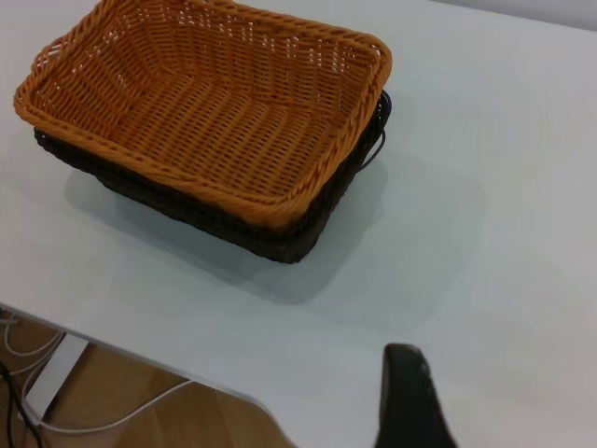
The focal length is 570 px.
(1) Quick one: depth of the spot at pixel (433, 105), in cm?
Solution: 63.9 centimeters
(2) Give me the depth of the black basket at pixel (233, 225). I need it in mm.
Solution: 456 millimeters
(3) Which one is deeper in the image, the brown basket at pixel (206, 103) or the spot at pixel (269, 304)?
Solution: The brown basket at pixel (206, 103)
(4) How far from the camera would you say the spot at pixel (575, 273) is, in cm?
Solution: 52.0 centimeters
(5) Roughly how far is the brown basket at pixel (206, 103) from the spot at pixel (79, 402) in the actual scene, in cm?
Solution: 86.9 centimeters
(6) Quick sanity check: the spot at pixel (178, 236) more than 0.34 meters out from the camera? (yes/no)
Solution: Yes
